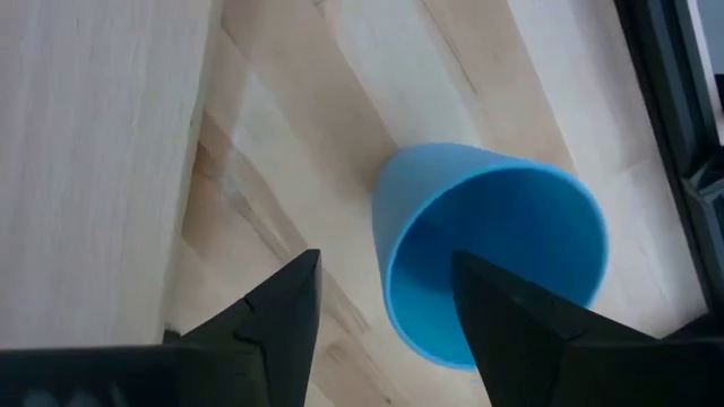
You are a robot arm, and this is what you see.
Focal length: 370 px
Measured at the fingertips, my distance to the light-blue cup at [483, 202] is 10.8 cm.
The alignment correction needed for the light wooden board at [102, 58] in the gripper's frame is 10.9 cm to the left and 5.8 cm up.
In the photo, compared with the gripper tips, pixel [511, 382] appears lower.
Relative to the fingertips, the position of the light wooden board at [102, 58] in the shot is higher.
